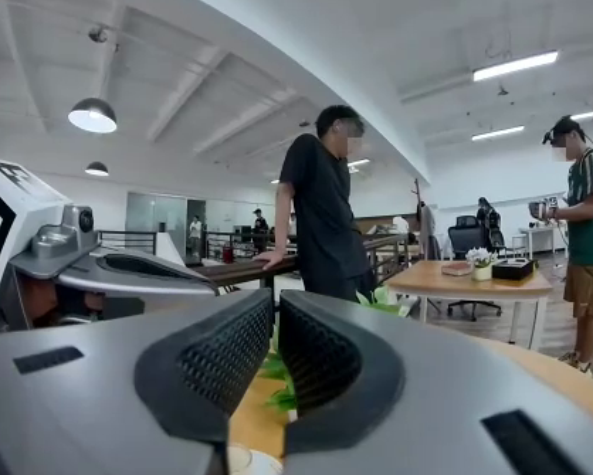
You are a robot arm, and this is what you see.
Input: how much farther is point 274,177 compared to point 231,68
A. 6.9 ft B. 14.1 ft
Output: B
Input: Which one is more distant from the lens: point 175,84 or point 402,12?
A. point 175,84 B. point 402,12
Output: A
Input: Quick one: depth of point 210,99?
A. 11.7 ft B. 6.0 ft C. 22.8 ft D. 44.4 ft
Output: A
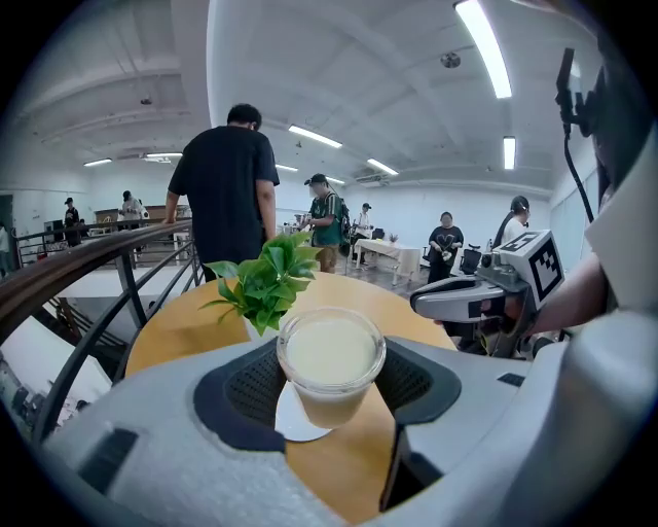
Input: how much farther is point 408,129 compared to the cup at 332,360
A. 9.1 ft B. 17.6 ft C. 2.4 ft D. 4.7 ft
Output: A
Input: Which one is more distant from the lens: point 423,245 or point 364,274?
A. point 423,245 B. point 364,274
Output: A
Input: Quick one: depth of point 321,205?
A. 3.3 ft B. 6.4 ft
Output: B
